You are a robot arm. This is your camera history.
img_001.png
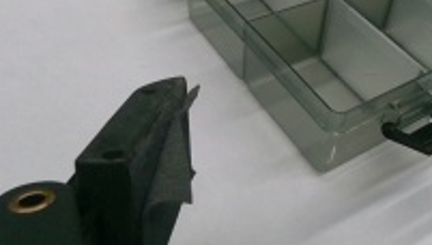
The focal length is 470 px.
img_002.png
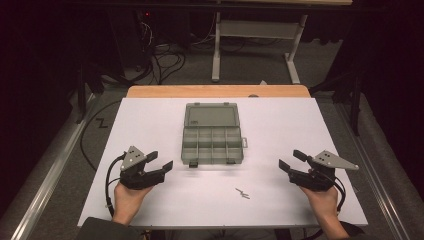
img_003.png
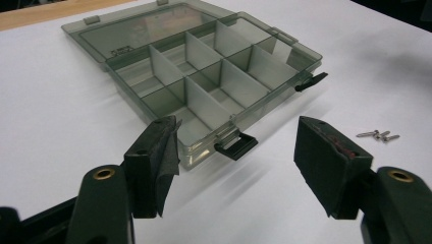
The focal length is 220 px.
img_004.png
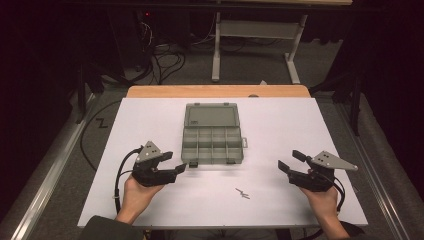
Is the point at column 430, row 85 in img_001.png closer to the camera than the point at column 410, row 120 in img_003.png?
Yes.
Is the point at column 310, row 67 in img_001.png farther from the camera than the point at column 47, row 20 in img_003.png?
No.
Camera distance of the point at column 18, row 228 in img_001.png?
7 cm.
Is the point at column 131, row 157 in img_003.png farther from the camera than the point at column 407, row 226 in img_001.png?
No.
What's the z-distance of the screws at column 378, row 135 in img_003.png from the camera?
24 cm.
